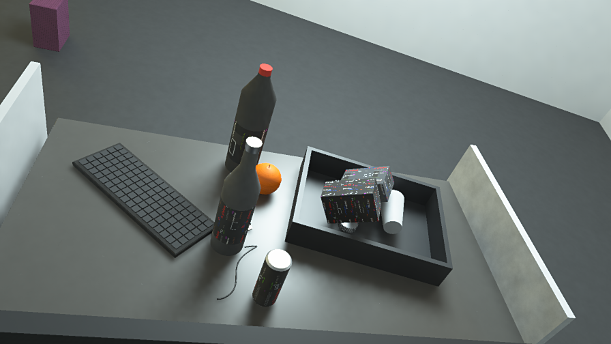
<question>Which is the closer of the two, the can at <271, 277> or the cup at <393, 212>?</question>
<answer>the can</answer>
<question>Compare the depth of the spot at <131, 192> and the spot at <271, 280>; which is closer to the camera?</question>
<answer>the spot at <271, 280></answer>
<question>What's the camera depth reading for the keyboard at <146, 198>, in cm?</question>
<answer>106.0 cm</answer>
